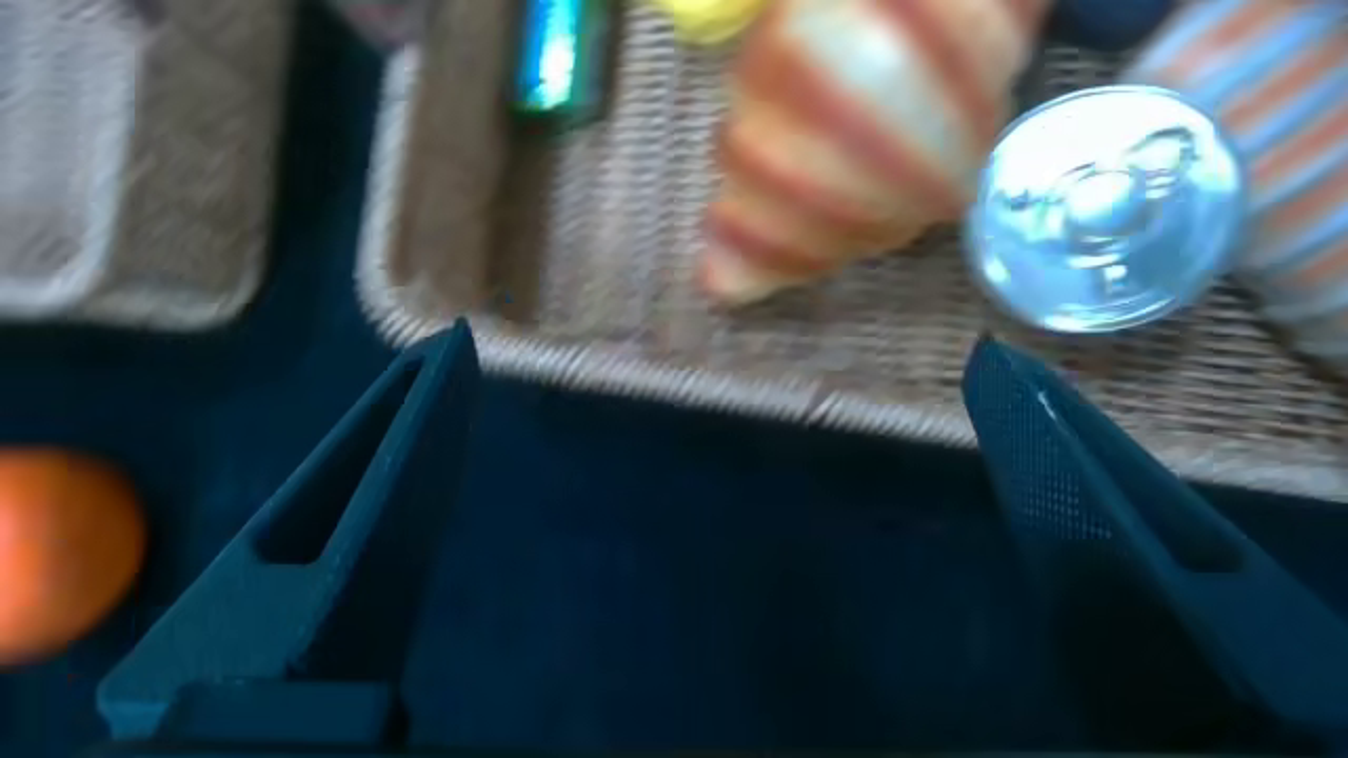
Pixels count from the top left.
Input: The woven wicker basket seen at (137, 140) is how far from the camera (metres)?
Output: 0.216 m
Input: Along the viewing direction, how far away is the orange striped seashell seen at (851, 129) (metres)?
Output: 0.172 m
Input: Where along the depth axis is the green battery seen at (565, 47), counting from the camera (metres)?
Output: 0.231 m
